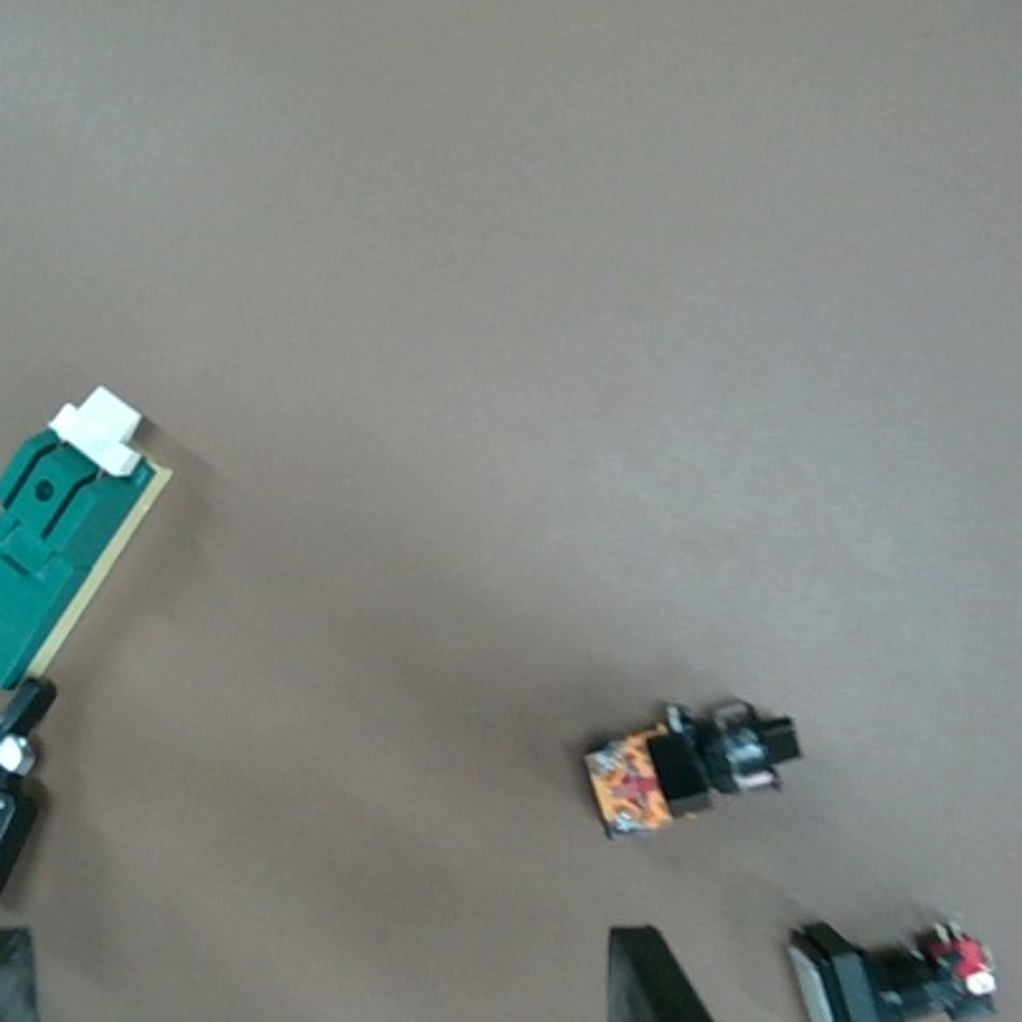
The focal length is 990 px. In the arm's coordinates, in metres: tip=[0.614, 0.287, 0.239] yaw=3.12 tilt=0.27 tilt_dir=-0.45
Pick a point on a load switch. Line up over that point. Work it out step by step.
Load switch: pixel (57, 543)
Where the gripper would land: (494, 748)
Offset right in the picture ≈ -0.170 m
Offset up in the picture ≈ 0.087 m
Picture right, in the arm's axes = (cos(yaw), sin(yaw)) = (cos(3.12), sin(3.12)) = (-1.000, 0.022)
Picture up, in the arm's axes = (-sin(yaw), cos(yaw)) = (-0.022, -1.000)
Move = offset right · picture right + offset up · picture up = -0.170 · (-1.000, 0.022) + 0.087 · (-0.022, -1.000) = (0.168, -0.091) m
Goal = tip + move = (0.614, 0.287) + (0.168, -0.091) = (0.782, 0.196) m
Length of the move = √(0.168² + (-0.091)²) = 0.191 m
Lined up already (within 0.02 m)? 0.191 ≥ 0.02, so no
